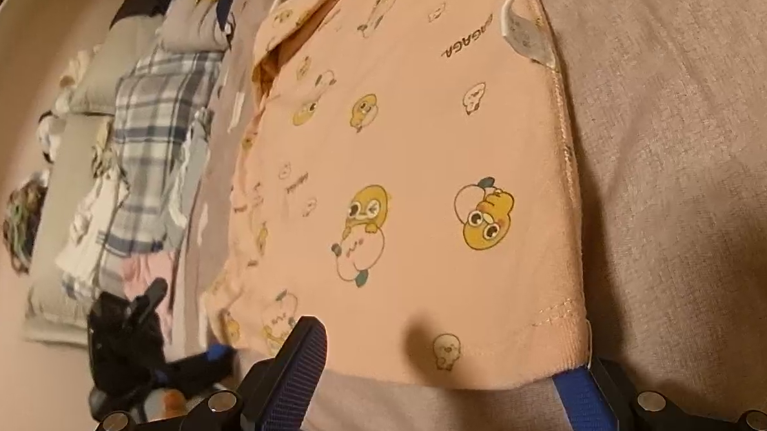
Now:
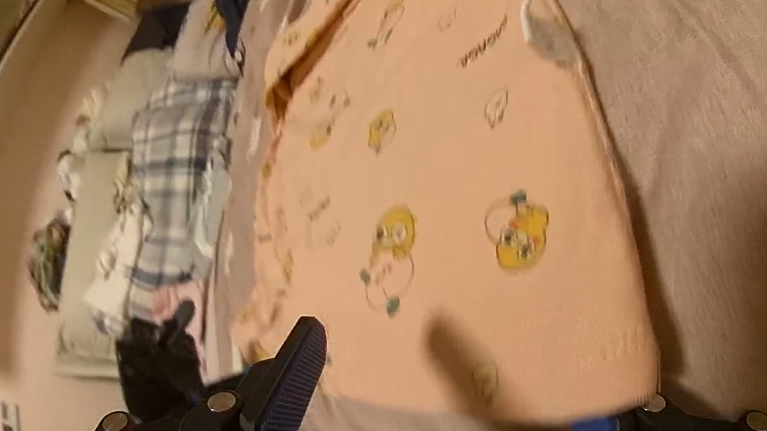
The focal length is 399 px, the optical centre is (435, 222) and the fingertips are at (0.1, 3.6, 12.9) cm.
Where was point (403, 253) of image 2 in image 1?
[375, 229]
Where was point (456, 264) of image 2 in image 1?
[424, 241]
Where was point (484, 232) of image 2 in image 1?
[452, 213]
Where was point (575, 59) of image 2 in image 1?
[549, 59]
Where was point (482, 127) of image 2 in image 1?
[459, 115]
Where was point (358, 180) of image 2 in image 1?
[337, 157]
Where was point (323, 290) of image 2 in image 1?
[295, 261]
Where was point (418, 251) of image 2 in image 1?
[389, 227]
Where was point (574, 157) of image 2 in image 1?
[541, 149]
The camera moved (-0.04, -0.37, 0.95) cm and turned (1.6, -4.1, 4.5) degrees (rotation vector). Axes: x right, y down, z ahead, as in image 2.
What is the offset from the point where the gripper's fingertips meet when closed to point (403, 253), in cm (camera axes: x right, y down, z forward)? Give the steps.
In image 1: (375, 229)
Lens distortion: small
Corrected for the turn = (375, 229) rotated by (-1.6, 4.1, -4.5) degrees = (405, 244)
Disparity in y = 244 - 253 = -9 px, too small to triangulate
Depth by eye: about 16.8 cm
Right of the camera = (x - centre x) * depth / focal length = (403 - 435) * 16.8 / 399 = -1.3 cm
Down from the camera = (y - centre y) * depth / focal length = (253 - 222) * 16.8 / 399 = 1.3 cm
From the fingertips = (right, down, depth) - fingertips = (-1.3, 1.3, 16.8) - (0.1, 3.6, 12.9) = (-1.4, -2.3, 3.9) cm
If I closed now, would that point be between the fingertips? no
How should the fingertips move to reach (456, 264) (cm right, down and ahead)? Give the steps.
In image 1: (424, 241)
Lens distortion: too large to triangulate
Depth by eye: about 14.3 cm
Right of the camera = (x - centre x) * depth / focal length = (456 - 435) * 14.3 / 399 = 0.8 cm
Down from the camera = (y - centre y) * depth / focal length = (264 - 222) * 14.3 / 399 = 1.5 cm
From the fingertips = (right, down, depth) - fingertips = (0.8, 1.5, 14.3) - (0.1, 3.6, 12.9) = (0.7, -2.1, 1.4) cm
If I closed now, would that point be between the fingertips? no
